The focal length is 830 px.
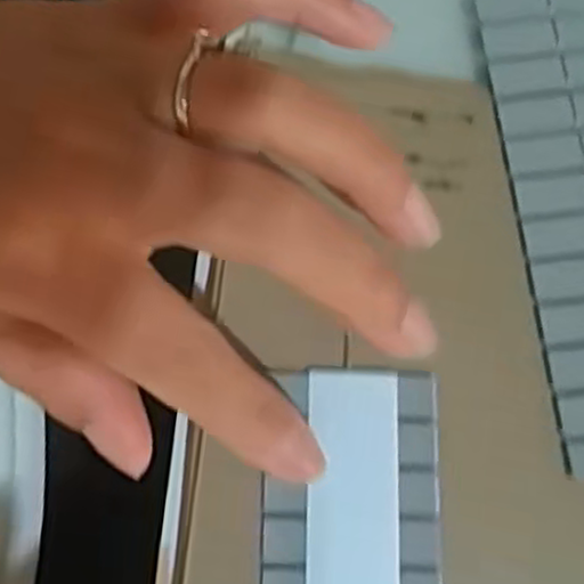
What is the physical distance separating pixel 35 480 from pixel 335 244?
0.687 ft

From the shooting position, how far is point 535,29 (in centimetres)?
21.7

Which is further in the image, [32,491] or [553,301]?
[32,491]

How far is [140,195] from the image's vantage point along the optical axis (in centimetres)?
16.4

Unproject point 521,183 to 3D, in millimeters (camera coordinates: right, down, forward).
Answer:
(58, -28, 209)

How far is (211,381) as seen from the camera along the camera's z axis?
176 mm

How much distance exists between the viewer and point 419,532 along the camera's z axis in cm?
19.4

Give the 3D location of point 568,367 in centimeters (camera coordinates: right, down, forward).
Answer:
(6.6, 1.8, 20.1)

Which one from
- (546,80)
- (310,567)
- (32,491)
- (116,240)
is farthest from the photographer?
(32,491)

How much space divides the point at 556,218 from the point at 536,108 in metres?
0.03

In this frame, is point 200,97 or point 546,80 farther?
point 546,80

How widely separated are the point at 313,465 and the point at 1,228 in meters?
0.09

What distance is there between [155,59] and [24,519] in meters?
0.21

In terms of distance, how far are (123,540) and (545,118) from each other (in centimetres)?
30.2

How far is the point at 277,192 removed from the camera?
16.2 cm

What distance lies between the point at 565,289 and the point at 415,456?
2.14 inches

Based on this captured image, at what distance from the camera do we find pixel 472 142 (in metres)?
0.21

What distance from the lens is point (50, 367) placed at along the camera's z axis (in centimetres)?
18.4

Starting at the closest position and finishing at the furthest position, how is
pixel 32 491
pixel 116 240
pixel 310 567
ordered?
pixel 116 240
pixel 310 567
pixel 32 491

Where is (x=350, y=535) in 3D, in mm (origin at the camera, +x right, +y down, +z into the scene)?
(13, 55, 194)

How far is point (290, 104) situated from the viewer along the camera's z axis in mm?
163

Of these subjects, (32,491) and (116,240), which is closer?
(116,240)

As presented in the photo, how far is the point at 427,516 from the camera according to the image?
0.20 meters
